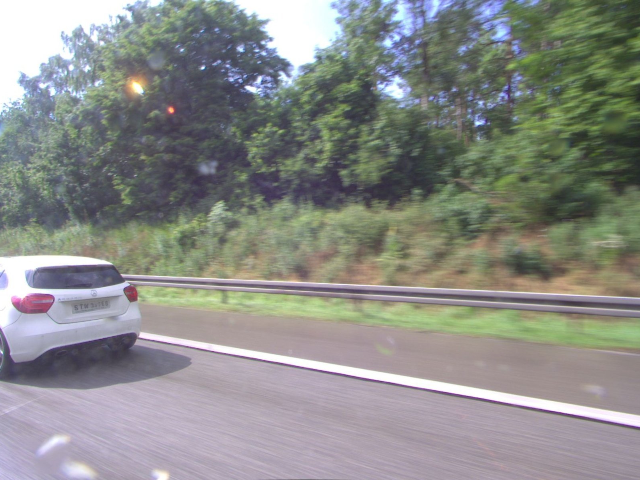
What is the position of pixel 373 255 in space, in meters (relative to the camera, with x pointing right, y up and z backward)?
(1.71, -0.49, -12.70)

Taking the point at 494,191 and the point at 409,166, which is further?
the point at 409,166

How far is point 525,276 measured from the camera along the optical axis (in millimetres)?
10306

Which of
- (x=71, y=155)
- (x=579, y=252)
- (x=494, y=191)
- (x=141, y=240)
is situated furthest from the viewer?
(x=71, y=155)

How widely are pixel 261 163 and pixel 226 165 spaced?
12.9 feet

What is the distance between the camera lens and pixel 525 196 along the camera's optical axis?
11.7 meters

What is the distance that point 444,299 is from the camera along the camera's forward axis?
25.3 feet

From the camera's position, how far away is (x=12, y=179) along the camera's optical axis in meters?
28.1

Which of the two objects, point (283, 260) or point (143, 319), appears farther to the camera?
point (283, 260)

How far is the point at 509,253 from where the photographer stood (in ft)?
33.6

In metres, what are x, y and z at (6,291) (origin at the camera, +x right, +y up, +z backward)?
(-3.76, -0.59, -4.55)

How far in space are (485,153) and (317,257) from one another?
21.3 feet

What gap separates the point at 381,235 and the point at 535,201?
4620 mm

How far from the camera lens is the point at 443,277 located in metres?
11.1

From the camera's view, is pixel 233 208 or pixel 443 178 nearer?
pixel 443 178

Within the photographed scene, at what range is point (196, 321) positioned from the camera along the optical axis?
8.35m

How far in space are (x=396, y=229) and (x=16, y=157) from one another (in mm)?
36892

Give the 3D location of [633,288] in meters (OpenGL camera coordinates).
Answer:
(6.87, -1.03, -8.92)

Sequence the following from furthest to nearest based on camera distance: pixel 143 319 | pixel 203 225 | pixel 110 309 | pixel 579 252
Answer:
1. pixel 203 225
2. pixel 579 252
3. pixel 143 319
4. pixel 110 309

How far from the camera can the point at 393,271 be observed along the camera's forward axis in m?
11.8

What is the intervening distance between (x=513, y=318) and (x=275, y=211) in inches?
437

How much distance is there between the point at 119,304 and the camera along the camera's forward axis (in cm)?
484

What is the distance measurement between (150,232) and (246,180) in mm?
5764
